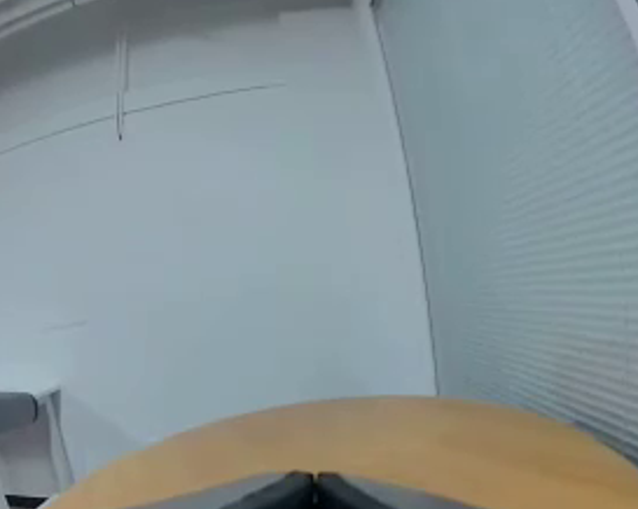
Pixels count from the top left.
how about the surface at (262, 416), is it farther than 50 cm from the camera
Reply YES or NO. Answer: YES.
Find which of the surface at (71, 115) and the surface at (559, 281) lies farther from the camera. Answer: The surface at (71, 115), it's more distant.
Would the surface at (358, 309) be more than 100 cm from the camera in this shot? Reply YES or NO. Answer: YES.
The surface at (440, 423) — depth, in centimeters? Answer: The camera is 68.5 cm from the surface at (440, 423).
Tell me the distance between the camera and the surface at (405, 192). Answer in centimeters. Answer: Around 149.1 cm.
What's the distance to the surface at (594, 47) from the camera position, in centimeters? Answer: Roughly 47.5 cm from the viewpoint.
How far is the surface at (559, 281) from the surface at (440, 423), in centimeters? Answer: Best guess: 39.2 cm.
